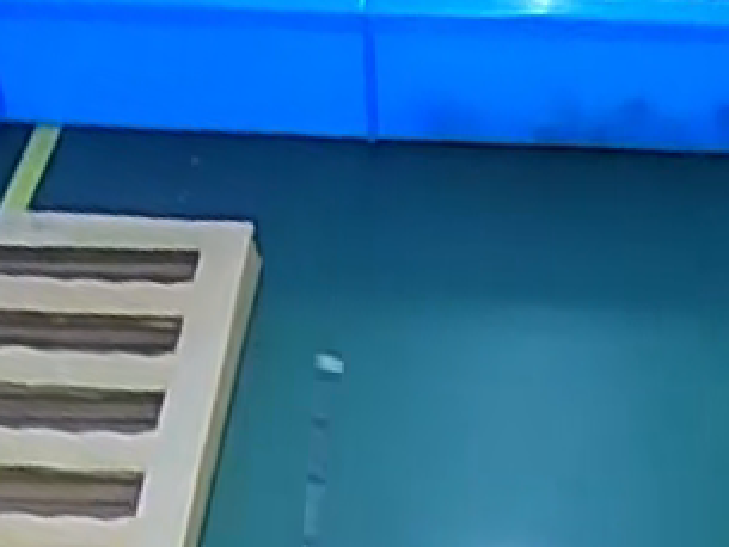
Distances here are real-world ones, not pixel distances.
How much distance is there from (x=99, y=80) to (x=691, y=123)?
0.729 feet

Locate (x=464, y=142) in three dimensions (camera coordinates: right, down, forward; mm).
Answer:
(38, -50, 593)

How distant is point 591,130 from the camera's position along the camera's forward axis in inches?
23.07

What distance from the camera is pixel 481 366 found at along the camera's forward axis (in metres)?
0.531

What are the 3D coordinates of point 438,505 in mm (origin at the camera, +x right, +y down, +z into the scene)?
(23, 72, 492)

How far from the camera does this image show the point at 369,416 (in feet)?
1.673

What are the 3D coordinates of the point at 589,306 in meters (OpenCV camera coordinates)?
(0.079, 0.012, 0.550)

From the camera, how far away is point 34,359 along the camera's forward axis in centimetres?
50.4

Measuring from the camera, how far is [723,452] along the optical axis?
51.2 cm

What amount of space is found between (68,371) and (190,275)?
0.183 feet

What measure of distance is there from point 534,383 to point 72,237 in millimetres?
165

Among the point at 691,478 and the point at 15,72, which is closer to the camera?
the point at 691,478

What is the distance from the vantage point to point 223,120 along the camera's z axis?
59.4 cm

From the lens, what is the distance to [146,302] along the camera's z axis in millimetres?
523

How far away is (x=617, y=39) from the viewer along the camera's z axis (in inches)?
21.22

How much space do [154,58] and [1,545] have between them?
0.190 meters

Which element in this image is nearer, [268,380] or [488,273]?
[268,380]

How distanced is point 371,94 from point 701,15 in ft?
0.407

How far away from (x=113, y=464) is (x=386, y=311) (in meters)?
0.118

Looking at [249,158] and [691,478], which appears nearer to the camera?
[691,478]

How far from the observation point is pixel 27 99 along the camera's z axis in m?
0.590
